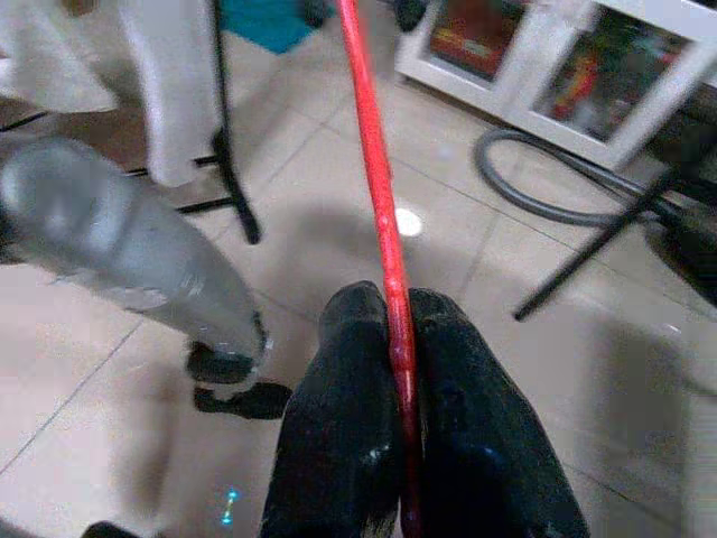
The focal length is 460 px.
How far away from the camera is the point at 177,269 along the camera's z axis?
0.368 meters

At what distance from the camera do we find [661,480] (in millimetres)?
860

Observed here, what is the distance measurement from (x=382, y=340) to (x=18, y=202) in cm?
29.5

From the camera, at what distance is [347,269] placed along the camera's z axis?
0.980 m

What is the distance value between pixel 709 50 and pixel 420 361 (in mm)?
1257

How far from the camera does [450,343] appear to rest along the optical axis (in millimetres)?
71

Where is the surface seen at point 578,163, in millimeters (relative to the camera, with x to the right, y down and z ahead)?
(623, -283, 1266)

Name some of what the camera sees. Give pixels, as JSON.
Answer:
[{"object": "red wire", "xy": [376, 189]}]

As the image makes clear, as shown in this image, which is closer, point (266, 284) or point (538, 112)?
point (266, 284)

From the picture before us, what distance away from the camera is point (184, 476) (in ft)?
2.405

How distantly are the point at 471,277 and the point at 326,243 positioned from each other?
33.5cm

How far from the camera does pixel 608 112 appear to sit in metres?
1.205

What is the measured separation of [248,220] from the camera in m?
0.986

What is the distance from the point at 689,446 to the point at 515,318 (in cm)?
40.8

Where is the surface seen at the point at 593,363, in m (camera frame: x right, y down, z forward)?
(0.499, 0.211, 0.950)

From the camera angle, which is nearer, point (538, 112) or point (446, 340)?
point (446, 340)

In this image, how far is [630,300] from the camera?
1051 mm

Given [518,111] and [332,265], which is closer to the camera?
[332,265]
